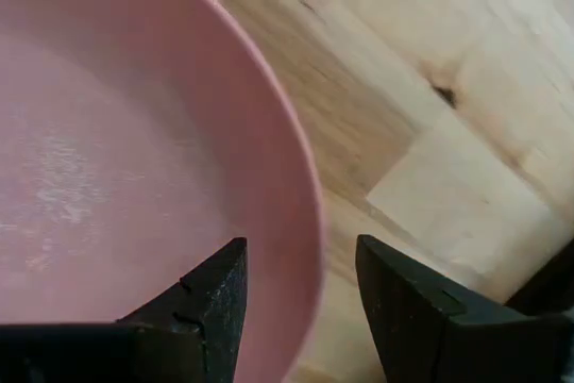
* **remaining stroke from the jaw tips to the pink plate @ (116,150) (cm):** 3.4
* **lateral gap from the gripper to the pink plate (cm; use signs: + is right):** -7.0
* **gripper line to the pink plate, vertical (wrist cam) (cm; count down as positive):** -2.5
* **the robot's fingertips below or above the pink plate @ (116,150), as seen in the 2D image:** below
